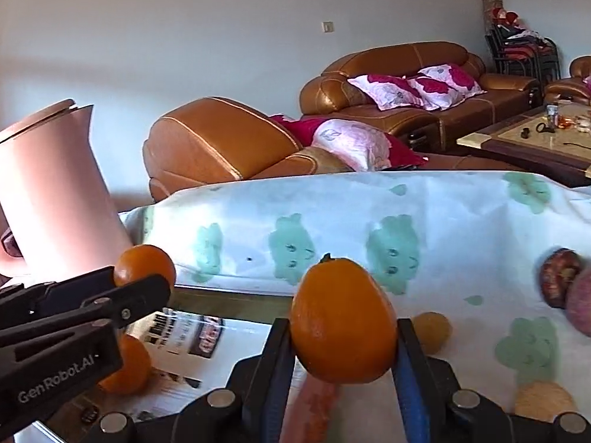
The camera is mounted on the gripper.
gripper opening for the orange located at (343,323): 32 mm
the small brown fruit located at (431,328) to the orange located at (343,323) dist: 129 mm
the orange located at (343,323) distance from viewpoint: 103 mm
